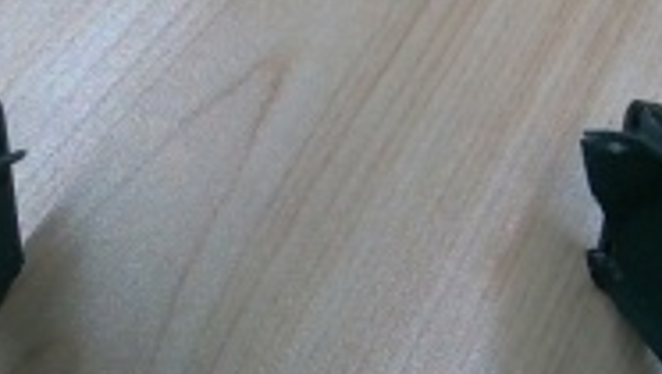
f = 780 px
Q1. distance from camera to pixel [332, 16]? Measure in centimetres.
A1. 11.9

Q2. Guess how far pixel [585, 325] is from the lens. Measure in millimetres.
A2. 103

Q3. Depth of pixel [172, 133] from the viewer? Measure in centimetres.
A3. 10.8

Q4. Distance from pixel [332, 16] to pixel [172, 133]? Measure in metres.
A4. 0.031

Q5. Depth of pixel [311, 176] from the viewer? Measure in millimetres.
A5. 108

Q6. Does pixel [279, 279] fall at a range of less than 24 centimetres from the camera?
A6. yes

